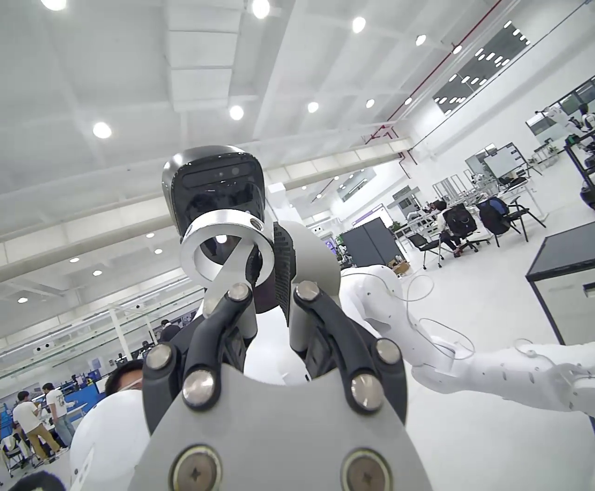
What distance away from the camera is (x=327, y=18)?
2889mm

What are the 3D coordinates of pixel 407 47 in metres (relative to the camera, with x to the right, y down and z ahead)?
(2.210, -3.492, 3.764)

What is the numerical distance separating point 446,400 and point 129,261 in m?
6.13

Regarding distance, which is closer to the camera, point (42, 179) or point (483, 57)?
point (42, 179)

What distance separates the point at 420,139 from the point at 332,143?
241.6 cm

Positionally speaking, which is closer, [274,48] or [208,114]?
[274,48]

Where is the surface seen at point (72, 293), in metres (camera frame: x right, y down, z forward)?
(-4.880, 1.241, 4.895)

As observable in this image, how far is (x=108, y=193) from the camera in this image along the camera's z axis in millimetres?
3847

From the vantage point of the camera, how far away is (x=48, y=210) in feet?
11.56

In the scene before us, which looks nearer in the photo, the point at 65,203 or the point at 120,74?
the point at 120,74

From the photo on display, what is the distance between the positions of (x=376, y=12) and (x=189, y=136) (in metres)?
3.44

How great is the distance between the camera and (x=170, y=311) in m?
5.28

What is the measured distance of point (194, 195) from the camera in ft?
1.04

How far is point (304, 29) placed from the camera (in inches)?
114.50

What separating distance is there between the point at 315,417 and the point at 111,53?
3674 millimetres

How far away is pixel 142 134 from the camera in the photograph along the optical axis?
3289mm

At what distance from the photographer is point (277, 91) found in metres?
3.64
